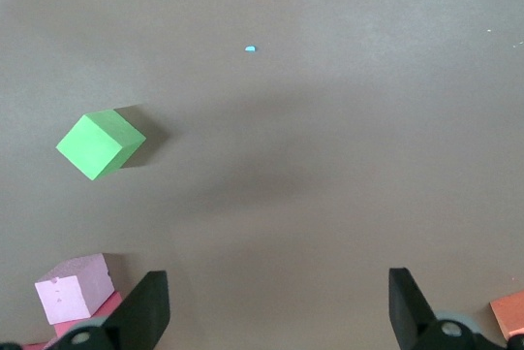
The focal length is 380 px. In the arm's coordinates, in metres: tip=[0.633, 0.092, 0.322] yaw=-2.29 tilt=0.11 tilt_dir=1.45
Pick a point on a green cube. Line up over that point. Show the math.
Green cube: at (103, 140)
Spot straight below the gripper: (317, 138)
Offset right in the picture ≈ -0.248 m
Offset up in the picture ≈ 0.010 m
Picture right, in the arm's axes = (cos(yaw), sin(yaw)) = (cos(-2.29), sin(-2.29)) = (-0.659, -0.752)
Picture up, in the arm's axes = (-sin(yaw), cos(yaw)) = (0.752, -0.659)
Move = offset right · picture right + offset up · picture up = -0.248 · (-0.659, -0.752) + 0.010 · (0.752, -0.659) = (0.171, 0.180) m
New position = tip + move = (0.633, 0.092) + (0.171, 0.180) = (0.804, 0.272) m
Distance to move = √(0.171² + 0.180²) = 0.248 m
Lined up already (within 0.02 m)? 0.248 ≥ 0.02, so no
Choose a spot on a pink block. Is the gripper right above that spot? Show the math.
Pink block: at (77, 286)
Spot straight below the gripper: (317, 138)
Offset right in the picture ≈ -0.309 m
Offset up in the picture ≈ -0.183 m
Picture right, in the arm's axes = (cos(yaw), sin(yaw)) = (cos(-2.29), sin(-2.29)) = (-0.659, -0.752)
Picture up, in the arm's axes = (-sin(yaw), cos(yaw)) = (0.752, -0.659)
Move = offset right · picture right + offset up · picture up = -0.309 · (-0.659, -0.752) + (-0.183) · (0.752, -0.659) = (0.066, 0.353) m
New position = tip + move = (0.633, 0.092) + (0.066, 0.353) = (0.699, 0.445) m
Distance to move = √(0.066² + 0.353²) = 0.359 m
Lined up (within 0.02 m)? 0.359 ≥ 0.02, so no
